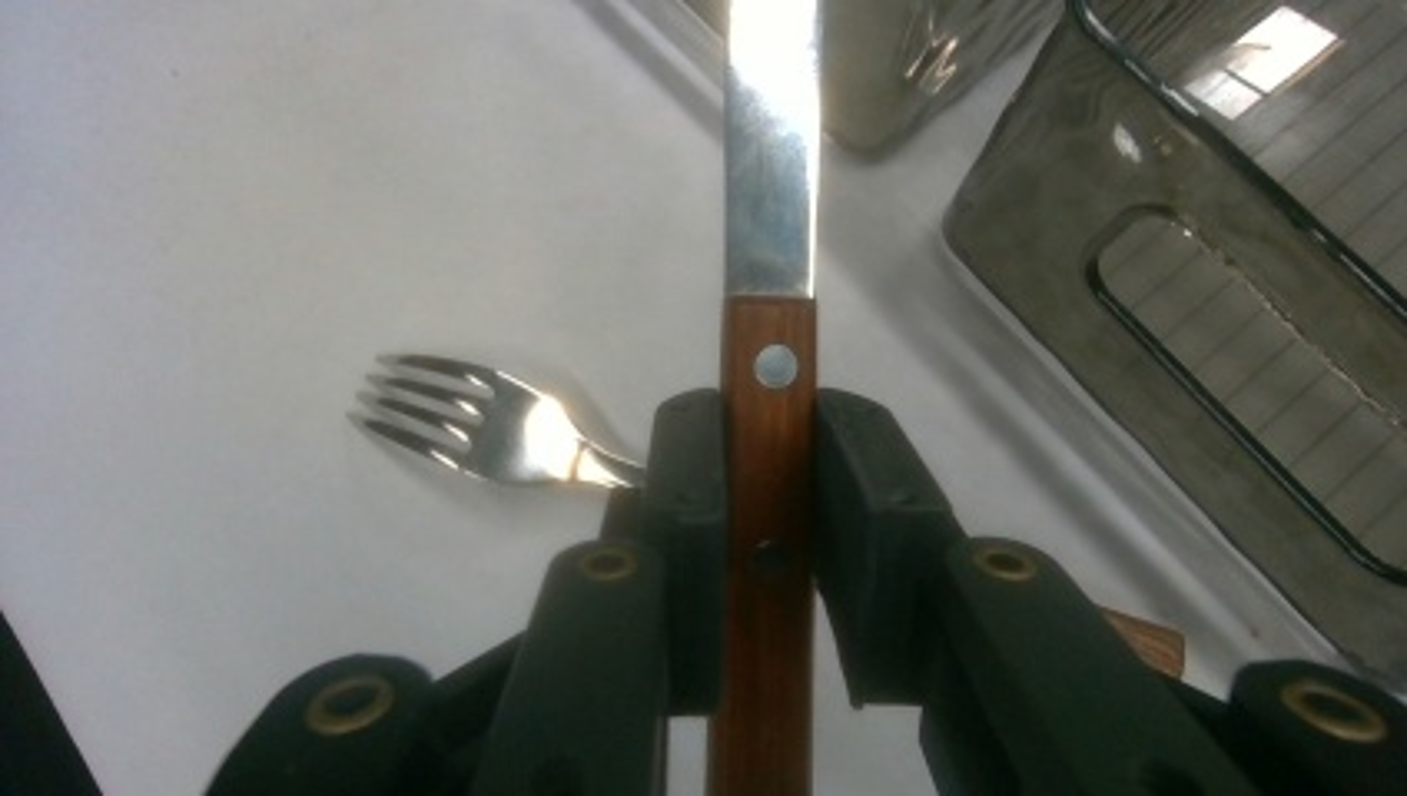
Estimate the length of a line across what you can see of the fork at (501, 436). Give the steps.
Real span ≈ 2.3 cm
Endpoints: (484, 476), (526, 382)
Apparent span = √((526 - 484)² + (476 - 382)²) = 103 px
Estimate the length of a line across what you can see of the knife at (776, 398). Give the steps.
Real span ≈ 1.1 cm
Endpoints: (724, 397), (813, 399)
Apparent span = √((813 - 724)² + (399 - 397)²) = 89 px
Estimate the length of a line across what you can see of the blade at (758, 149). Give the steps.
Real span ≈ 1.1 cm
Endpoints: (725, 149), (817, 149)
Apparent span = 817 - 725 = 92 px
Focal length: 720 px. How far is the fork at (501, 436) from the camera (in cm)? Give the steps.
Distance from the camera = focal length × real span / apparent span = 720 × 2.3 / 103 = 16.1 cm
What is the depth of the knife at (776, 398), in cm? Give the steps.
Distance from the camera = focal length × real span / apparent span = 720 × 1.1 / 89 = 8.9 cm
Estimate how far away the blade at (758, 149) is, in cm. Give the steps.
Distance from the camera = focal length × real span / apparent span = 720 × 1.1 / 92 = 8.6 cm
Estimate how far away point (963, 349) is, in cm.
18.5
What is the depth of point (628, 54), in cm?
21.1
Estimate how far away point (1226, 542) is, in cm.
17.1
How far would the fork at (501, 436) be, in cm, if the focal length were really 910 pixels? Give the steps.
Distance from the camera = focal length × real span / apparent span = 910 × 2.3 / 103 = 20.3 cm
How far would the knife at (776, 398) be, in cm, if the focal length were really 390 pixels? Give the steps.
Distance from the camera = focal length × real span / apparent span = 390 × 1.1 / 89 = 4.8 cm
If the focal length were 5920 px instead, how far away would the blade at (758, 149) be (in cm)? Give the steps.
Distance from the camera = focal length × real span / apparent span = 5920 × 1.1 / 92 = 70.8 cm
